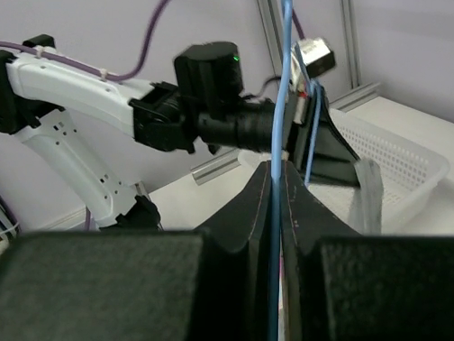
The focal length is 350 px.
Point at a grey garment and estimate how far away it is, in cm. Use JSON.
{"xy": [364, 219], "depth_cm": 32.5}
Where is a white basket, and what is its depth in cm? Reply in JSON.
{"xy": [413, 169], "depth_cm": 65.6}
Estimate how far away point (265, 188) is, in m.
0.110
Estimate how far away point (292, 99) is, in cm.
37.5
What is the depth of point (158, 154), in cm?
91.6
